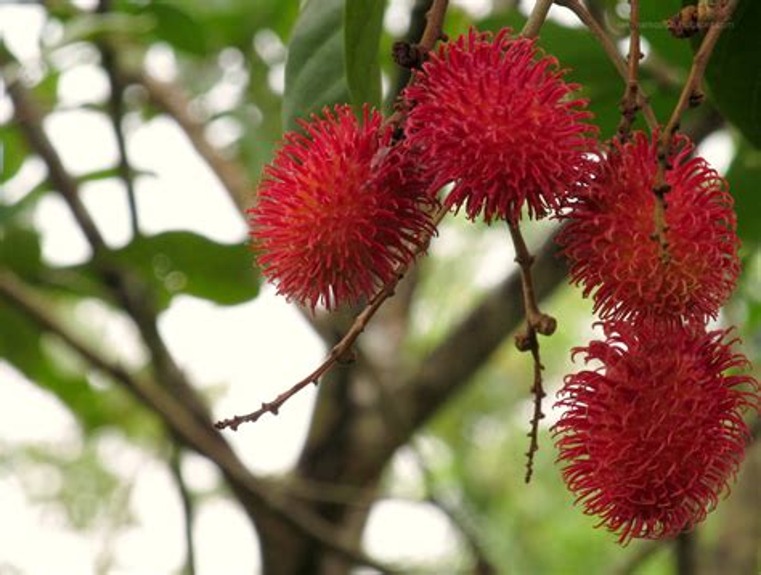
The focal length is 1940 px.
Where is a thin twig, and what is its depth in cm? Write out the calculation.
Location: (530, 338)
Endpoints: (517, 225), (530, 479)
Span in pixels = sqrt((530 - 517)**2 + (479 - 225)**2) = 254 px
Real span ~ 7.1 cm
Depth = focal length * real span / span in pixels = 1940 * 7.1 / 254 = 54.2 cm
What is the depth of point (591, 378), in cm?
57.2
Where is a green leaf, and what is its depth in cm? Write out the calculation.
Location: (188, 267)
Endpoints: (68, 269), (257, 277)
Span in pixels = sqrt((257 - 68)**2 + (277 - 269)**2) = 189 px
Real span ~ 8.1 cm
Depth = focal length * real span / span in pixels = 1940 * 8.1 / 189 = 83.1 cm
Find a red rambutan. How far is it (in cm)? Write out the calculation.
Location: (654, 428)
Endpoints: (614, 530), (694, 326)
Span in pixels = sqrt((694 - 614)**2 + (530 - 326)**2) = 219 px
Real span ~ 6.4 cm
Depth = focal length * real span / span in pixels = 1940 * 6.4 / 219 = 56.7 cm
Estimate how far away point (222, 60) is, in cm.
101.9
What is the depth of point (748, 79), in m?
0.59
